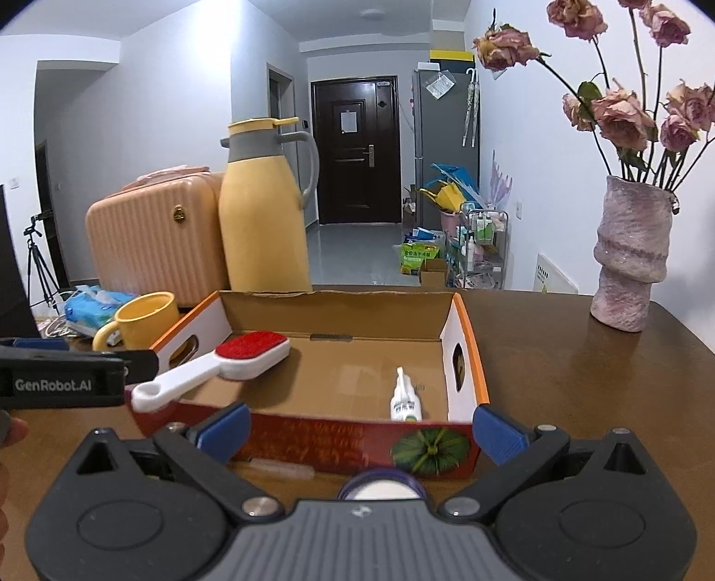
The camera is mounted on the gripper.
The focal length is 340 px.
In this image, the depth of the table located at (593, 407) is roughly 11.6 inches.
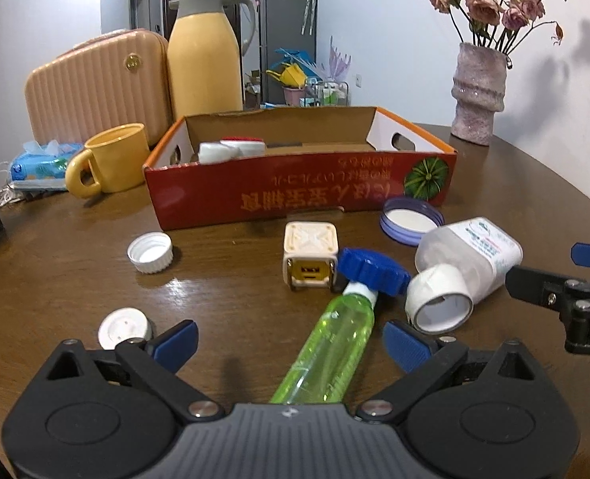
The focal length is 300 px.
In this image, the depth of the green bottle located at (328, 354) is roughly 5.8 inches.
